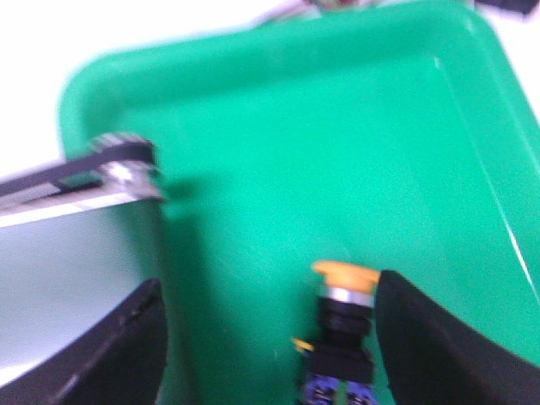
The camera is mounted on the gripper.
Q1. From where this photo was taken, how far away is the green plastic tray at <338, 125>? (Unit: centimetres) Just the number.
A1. 27

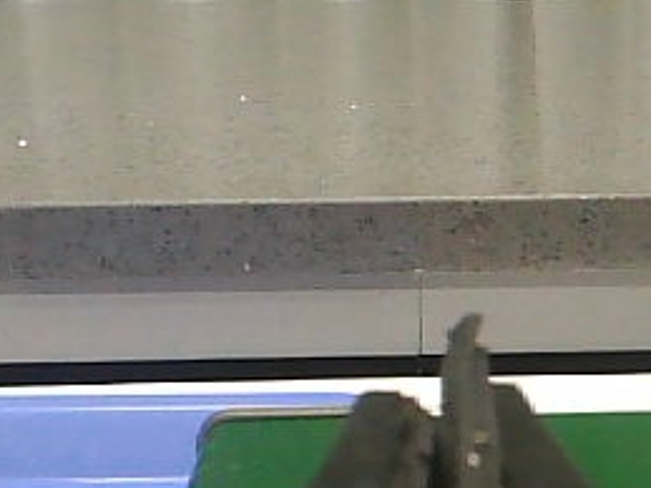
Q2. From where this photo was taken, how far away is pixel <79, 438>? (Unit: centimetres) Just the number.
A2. 54

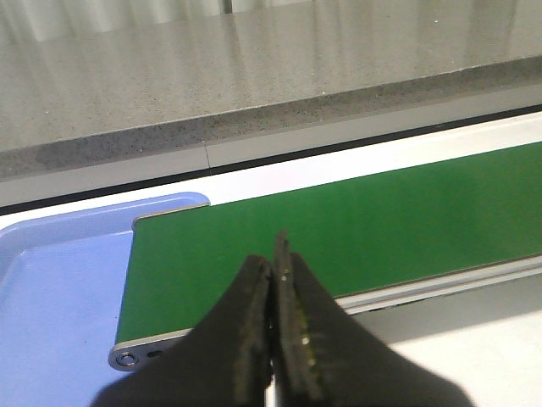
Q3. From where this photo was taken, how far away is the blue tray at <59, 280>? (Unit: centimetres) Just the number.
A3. 46

